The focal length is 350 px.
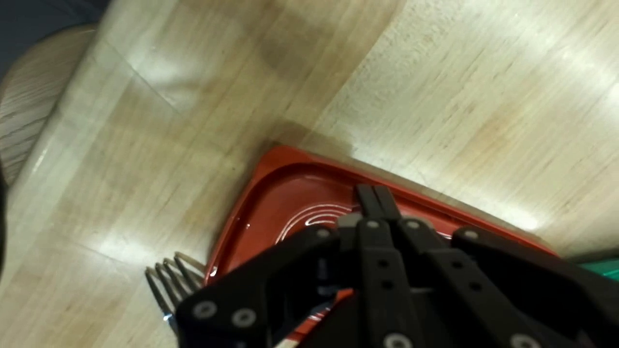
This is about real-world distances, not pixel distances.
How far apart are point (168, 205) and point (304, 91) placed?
90 millimetres

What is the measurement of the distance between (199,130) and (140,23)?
0.050 metres

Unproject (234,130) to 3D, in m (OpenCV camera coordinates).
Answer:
(-0.036, -0.021, 0.171)

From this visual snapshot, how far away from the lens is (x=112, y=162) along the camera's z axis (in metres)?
0.167

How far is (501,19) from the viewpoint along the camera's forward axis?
0.171 m

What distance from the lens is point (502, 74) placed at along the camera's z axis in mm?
183

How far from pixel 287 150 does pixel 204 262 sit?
8.1 centimetres

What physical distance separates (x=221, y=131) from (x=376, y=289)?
0.113 metres

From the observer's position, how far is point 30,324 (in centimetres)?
19.6

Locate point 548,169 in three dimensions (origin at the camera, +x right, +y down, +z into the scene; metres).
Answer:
(0.145, -0.003, 0.215)

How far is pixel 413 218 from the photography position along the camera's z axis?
13.2cm

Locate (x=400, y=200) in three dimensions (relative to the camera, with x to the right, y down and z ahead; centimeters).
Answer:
(5.1, 1.5, 20.2)

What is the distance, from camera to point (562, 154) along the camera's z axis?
212 millimetres

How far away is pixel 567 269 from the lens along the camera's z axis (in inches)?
4.05

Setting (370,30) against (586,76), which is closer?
(370,30)

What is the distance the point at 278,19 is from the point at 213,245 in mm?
122

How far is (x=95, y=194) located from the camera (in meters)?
0.171

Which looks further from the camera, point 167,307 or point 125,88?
point 167,307

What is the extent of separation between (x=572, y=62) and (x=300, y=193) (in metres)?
0.159

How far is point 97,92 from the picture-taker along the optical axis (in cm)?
15.3

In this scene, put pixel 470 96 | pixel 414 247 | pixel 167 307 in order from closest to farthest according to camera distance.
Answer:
pixel 414 247 < pixel 470 96 < pixel 167 307

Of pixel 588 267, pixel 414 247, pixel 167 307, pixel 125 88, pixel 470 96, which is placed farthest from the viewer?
pixel 588 267

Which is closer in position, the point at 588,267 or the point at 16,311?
the point at 16,311
